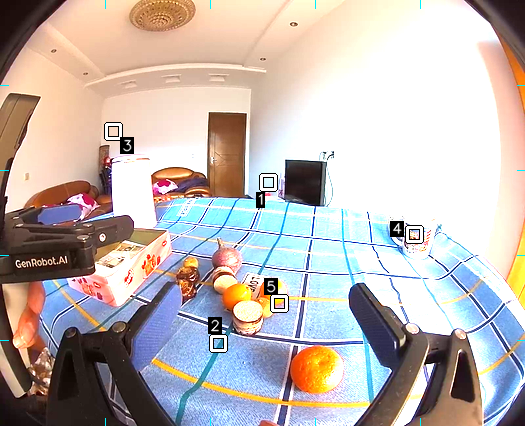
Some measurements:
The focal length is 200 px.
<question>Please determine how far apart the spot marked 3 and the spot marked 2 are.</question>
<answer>5042 mm</answer>
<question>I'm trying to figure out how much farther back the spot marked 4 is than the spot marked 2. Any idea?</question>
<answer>174 mm</answer>
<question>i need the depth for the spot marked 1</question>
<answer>3444 mm</answer>
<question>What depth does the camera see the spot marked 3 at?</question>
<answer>3213 mm</answer>
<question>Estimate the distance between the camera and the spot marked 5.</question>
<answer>250 mm</answer>
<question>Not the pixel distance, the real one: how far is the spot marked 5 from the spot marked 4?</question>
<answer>349 mm</answer>
